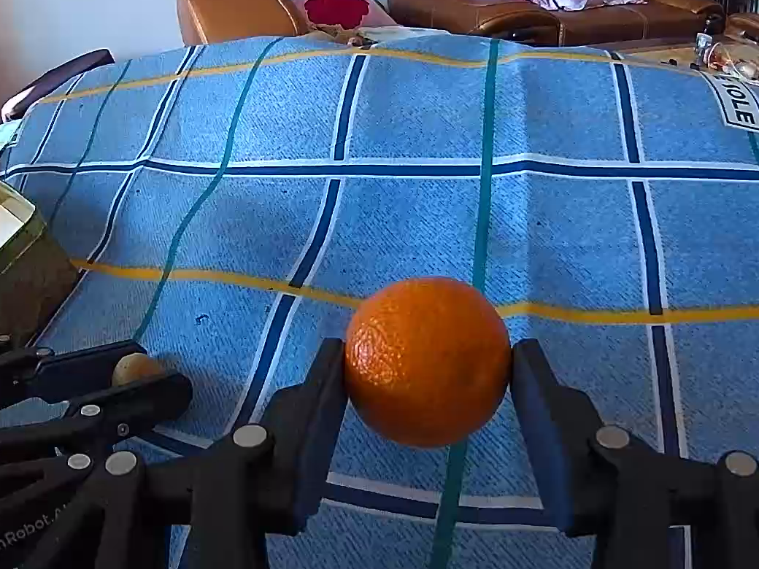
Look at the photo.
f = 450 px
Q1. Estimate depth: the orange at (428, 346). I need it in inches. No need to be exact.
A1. 4

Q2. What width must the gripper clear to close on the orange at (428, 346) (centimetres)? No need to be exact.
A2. 4

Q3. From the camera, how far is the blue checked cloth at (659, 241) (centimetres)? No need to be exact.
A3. 19

